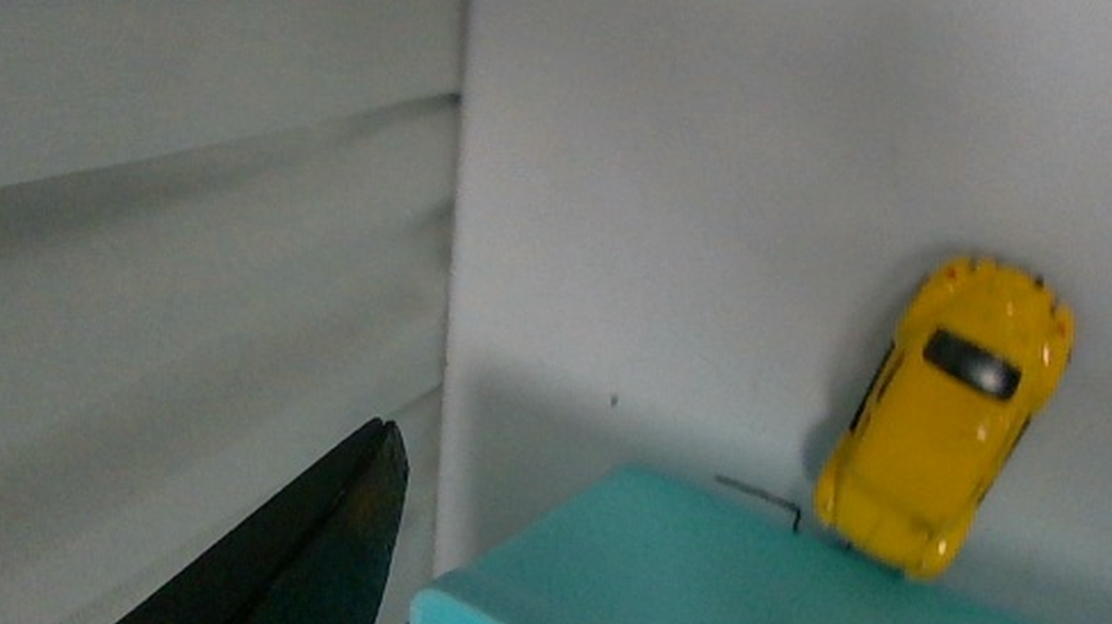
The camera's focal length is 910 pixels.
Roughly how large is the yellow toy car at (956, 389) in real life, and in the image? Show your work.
Real span ≈ 9.9 cm
Edges: (862, 548), (1025, 274)
Span in pixels = √((1025 - 862)² + (548 - 274)²) = 319 px
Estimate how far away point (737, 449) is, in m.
0.328
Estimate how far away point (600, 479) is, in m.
0.339
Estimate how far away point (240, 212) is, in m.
0.267
